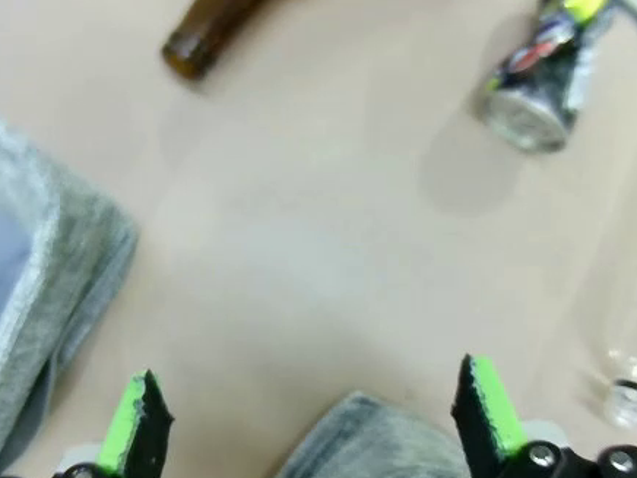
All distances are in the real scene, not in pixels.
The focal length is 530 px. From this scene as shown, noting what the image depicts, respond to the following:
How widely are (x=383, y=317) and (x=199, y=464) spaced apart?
117 millimetres

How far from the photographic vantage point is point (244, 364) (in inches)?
9.82

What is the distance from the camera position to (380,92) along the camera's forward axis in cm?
27.9

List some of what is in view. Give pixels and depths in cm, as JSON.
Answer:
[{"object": "dark can", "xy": [545, 59], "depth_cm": 25.0}]

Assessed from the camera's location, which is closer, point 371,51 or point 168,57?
point 168,57

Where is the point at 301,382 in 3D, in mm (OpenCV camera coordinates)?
(-8, 70, 253)

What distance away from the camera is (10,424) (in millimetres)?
188

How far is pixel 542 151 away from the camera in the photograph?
0.927 ft

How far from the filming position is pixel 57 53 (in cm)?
25.2

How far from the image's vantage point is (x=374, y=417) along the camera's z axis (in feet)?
0.804

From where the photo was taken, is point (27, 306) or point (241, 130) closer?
point (27, 306)

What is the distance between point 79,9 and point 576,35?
0.274 meters

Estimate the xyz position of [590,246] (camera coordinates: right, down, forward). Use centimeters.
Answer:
(16.3, 0.3, 29.1)

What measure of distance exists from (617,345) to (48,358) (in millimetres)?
309

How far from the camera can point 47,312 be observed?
168 millimetres

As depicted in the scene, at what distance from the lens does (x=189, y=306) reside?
248 mm

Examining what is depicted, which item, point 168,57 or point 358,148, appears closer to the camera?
point 168,57

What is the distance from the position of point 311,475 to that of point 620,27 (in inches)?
13.96
